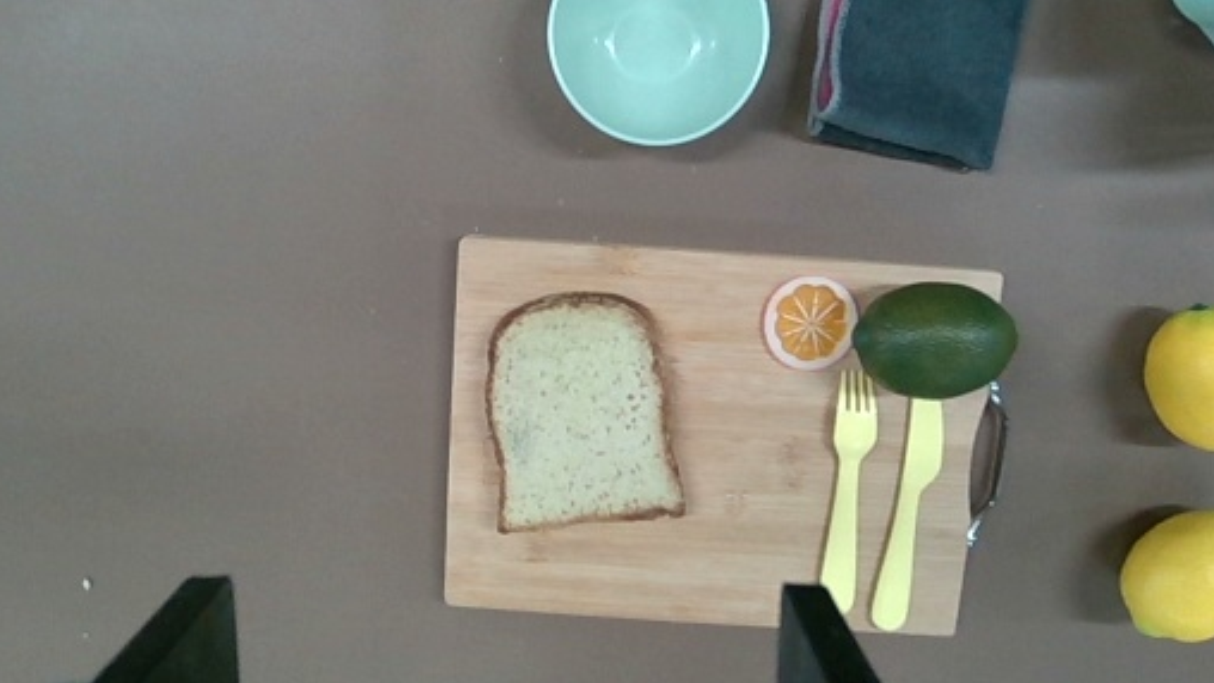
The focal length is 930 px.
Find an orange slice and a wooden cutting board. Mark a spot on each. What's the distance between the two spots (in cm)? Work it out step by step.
Orange slice: at (813, 314), depth ≈ 55.8 cm
Wooden cutting board: at (749, 419), depth ≈ 57.2 cm
Gap across the image ≈ 7.5 cm
Depth gap = 57.2 − 55.8 = 1.4 cm
Total distance = √(gap across the image² + depth gap²) = √(7.5² + 1.4²) = 7.6 cm
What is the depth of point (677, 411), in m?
0.57
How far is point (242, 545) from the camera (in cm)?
60.2
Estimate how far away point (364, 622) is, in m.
0.61
